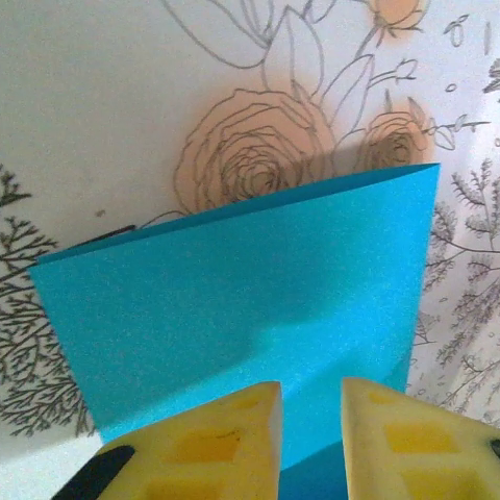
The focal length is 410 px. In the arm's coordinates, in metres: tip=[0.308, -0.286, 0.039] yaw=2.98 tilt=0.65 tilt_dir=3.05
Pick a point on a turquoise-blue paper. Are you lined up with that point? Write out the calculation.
Turquoise-blue paper: at (291, 286)
Going straight down, the gripper lands at: (271, 360)
Error right in the picture ≈ 0.006 m
Error up in the picture ≈ 0.020 m
Picture right, in the arm's axes = (cos(yaw), sin(yaw)) = (cos(2.98), sin(2.98)) = (-0.987, 0.161)
Picture up, in the arm's axes = (-sin(yaw), cos(yaw)) = (-0.161, -0.987)
Move = error right × picture right + error up × picture up = 0.006 × (-0.987, 0.161) + 0.020 × (-0.161, -0.987) = (-0.009, -0.019) m
Goal = tip + move = (0.308, -0.286) + (-0.009, -0.019) = (0.299, -0.305) m
Length of the move = √((-0.009)² + (-0.019)²) = 0.021 m
Lined up (within 0.02 m)? 0.021 ≥ 0.02, so no
